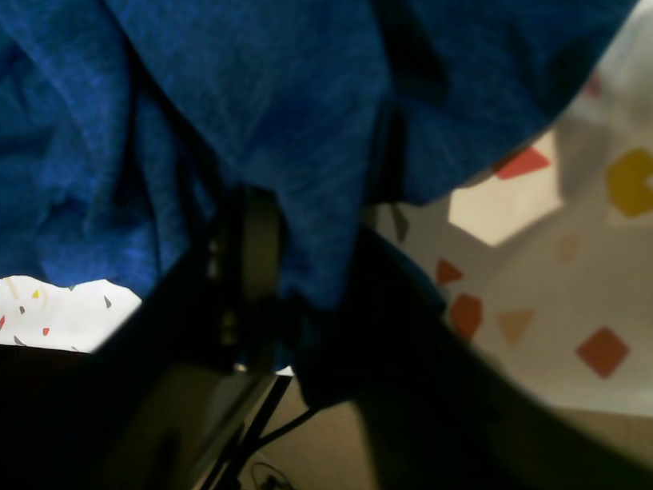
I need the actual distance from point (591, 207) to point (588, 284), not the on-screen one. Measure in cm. 1.7 cm
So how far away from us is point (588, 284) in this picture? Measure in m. 0.097 m
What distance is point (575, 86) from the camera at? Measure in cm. 8.0 cm
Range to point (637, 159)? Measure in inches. 3.3 in
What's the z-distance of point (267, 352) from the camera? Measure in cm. 9.6 cm
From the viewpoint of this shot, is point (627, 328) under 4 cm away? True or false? false
